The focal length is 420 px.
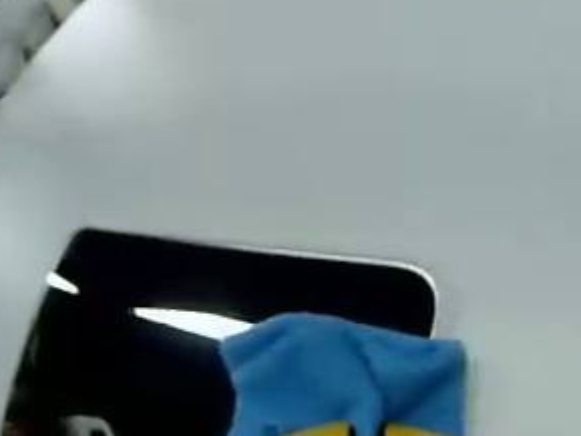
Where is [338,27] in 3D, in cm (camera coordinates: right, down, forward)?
(2.9, -12.7, 26.0)

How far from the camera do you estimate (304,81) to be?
0.240m

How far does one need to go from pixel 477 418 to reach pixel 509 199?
0.085 metres

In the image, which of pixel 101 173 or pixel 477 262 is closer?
pixel 477 262

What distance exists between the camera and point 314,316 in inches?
5.29

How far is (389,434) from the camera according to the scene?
9.6 centimetres

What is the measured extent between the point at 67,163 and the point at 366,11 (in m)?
0.262

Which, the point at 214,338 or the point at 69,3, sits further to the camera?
the point at 69,3

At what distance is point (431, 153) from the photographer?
0.177 metres

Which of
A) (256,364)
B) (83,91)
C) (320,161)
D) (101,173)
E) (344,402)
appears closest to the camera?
(344,402)

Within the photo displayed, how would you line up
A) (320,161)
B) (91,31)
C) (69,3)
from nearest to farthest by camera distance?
(320,161) < (91,31) < (69,3)

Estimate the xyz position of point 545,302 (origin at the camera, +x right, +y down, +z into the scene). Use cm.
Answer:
(8.7, 2.9, 12.4)

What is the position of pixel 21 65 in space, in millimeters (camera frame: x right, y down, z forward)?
(-2966, -1655, 3715)

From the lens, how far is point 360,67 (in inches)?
8.97

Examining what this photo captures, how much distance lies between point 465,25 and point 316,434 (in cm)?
22.7

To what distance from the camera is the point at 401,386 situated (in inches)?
4.22

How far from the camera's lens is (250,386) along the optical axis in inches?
5.09

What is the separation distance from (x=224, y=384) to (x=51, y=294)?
0.479 ft

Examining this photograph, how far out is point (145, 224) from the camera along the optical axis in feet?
0.755

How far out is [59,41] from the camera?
2.016 ft

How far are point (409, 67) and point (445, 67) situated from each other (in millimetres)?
20

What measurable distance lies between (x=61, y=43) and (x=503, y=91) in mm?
682

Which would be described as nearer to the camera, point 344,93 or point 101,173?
point 344,93
